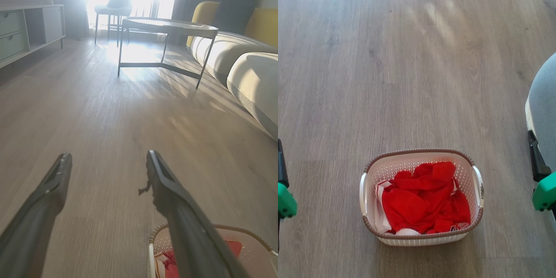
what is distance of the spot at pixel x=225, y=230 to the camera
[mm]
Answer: That's 496 mm.
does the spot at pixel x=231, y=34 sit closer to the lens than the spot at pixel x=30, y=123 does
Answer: no
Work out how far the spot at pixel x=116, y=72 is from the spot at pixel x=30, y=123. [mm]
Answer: My estimate is 1024 mm.
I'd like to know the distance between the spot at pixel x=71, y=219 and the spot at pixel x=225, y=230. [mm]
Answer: approx 439 mm
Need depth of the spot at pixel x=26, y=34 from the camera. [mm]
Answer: It's about 1393 mm away.
